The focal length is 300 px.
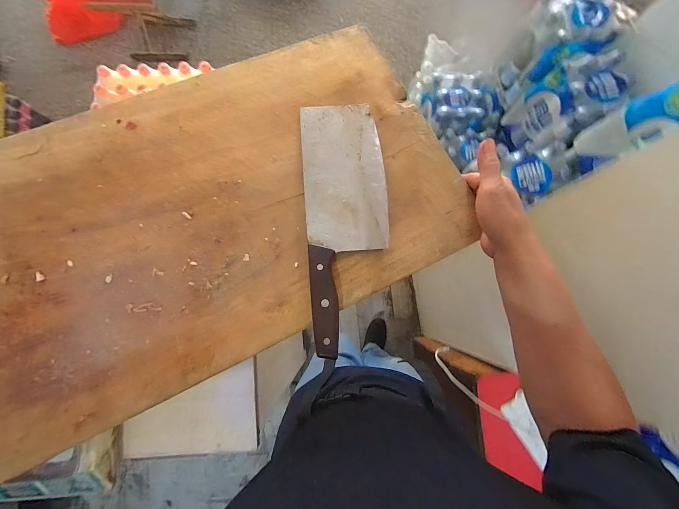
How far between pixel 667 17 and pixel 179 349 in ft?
3.797

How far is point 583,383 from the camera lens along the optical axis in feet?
0.995

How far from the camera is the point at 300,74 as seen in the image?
0.417 metres

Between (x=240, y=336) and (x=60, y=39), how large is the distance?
2.250 m

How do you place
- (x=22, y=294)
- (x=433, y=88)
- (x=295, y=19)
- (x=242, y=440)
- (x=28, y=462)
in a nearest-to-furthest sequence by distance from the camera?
(x=28, y=462) < (x=22, y=294) < (x=242, y=440) < (x=433, y=88) < (x=295, y=19)

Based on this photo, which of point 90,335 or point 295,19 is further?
point 295,19

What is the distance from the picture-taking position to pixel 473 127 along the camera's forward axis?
1022 mm

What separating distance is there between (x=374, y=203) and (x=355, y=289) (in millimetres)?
113

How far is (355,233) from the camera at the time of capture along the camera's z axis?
372mm

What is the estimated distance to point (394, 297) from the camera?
1.441 metres

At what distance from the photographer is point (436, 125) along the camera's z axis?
105.5cm

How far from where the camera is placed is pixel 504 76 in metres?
0.956

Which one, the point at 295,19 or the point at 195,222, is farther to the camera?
the point at 295,19

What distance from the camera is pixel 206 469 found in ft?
4.510

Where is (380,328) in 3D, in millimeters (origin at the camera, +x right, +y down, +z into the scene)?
(196, 357, 1429)

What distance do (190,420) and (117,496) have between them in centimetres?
123.2

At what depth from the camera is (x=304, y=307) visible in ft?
1.184

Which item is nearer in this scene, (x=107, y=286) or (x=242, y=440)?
(x=107, y=286)

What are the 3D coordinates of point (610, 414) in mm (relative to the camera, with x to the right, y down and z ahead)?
(266, 157, 293)

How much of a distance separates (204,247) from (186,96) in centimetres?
21.0

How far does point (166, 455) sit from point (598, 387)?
0.801 meters

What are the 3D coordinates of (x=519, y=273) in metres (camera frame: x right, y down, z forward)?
(0.200, 0.021, 0.331)

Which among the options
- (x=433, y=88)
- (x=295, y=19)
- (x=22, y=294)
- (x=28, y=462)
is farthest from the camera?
(x=295, y=19)
